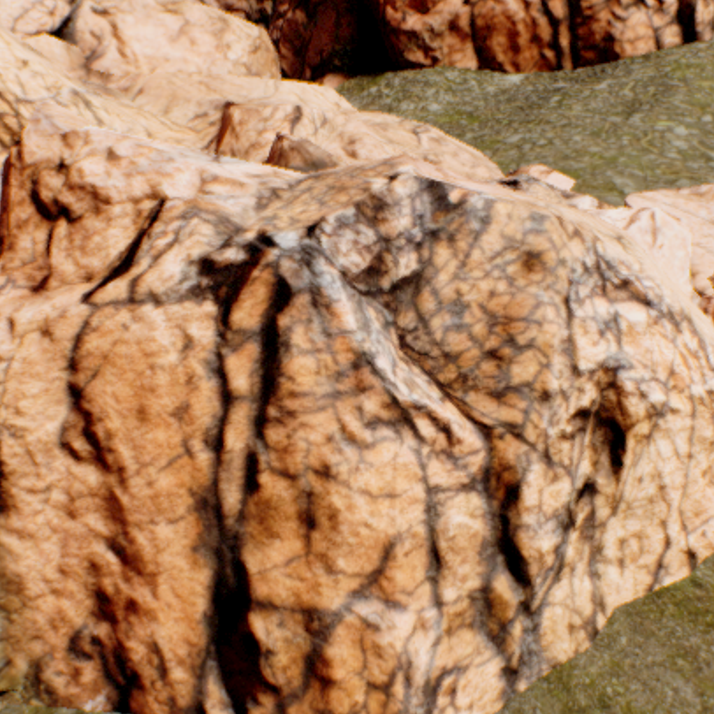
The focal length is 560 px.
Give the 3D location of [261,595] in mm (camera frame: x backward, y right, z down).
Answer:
(-8592, -1411, 3612)

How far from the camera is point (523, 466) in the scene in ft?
27.2

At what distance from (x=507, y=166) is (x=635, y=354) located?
21.9 metres

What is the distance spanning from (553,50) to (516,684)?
45330 mm

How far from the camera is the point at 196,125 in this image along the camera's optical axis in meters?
27.7

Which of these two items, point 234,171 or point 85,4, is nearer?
point 234,171

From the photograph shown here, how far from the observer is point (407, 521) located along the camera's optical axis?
8.17 meters

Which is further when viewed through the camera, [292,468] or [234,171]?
[234,171]

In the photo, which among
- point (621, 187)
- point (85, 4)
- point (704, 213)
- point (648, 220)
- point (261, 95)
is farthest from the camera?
point (85, 4)

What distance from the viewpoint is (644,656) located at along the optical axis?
28.6 feet

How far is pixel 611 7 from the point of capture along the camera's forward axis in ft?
130

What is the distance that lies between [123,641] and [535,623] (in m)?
6.72

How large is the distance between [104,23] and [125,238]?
34.2 metres

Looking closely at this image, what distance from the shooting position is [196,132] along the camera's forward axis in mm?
27037

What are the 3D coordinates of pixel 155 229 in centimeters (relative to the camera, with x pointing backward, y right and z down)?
(-1052, -355, -227)

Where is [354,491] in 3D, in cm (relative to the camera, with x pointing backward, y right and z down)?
(-831, -1, 200)

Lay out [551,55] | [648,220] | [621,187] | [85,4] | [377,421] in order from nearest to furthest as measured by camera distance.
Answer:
[377,421] < [648,220] < [621,187] < [85,4] < [551,55]

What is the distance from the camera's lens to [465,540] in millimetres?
8421

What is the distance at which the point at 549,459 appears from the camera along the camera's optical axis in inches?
333

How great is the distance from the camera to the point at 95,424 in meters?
9.70

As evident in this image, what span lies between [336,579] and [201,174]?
7926mm

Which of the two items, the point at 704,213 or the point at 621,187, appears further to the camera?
the point at 621,187

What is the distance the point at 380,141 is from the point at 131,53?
22569 millimetres
